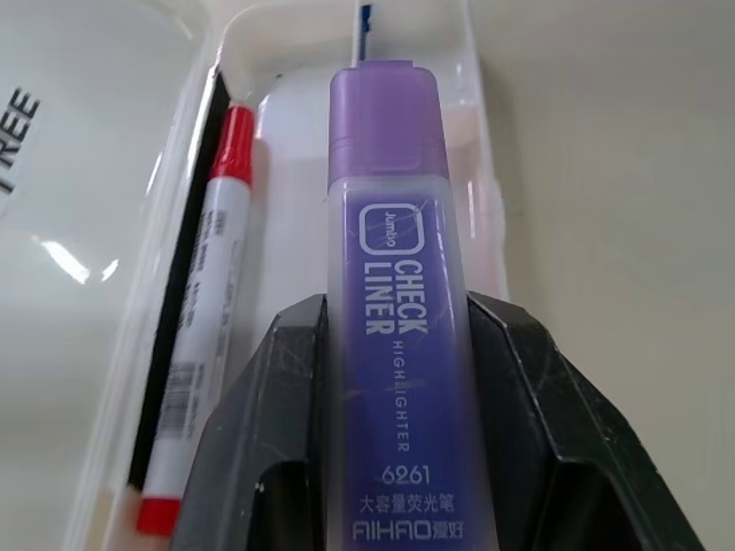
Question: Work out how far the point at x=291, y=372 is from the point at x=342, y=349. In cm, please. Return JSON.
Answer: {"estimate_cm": 1.3}

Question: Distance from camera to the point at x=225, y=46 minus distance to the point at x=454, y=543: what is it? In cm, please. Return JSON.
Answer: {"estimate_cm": 12.2}

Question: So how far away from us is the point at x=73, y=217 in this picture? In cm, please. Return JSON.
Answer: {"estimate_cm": 13.8}

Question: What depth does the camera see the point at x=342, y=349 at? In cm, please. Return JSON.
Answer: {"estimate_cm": 8.3}

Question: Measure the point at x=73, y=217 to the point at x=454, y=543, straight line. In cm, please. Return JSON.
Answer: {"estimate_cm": 12.4}

